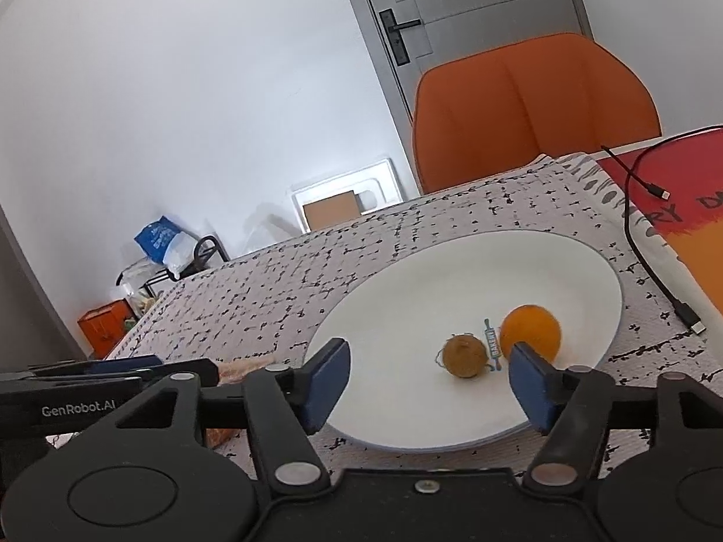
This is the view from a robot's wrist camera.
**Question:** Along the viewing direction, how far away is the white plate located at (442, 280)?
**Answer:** ~33.9 cm

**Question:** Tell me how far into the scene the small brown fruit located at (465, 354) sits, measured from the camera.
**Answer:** ~24.9 cm

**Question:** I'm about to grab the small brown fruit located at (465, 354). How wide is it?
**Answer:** ~2.7 cm

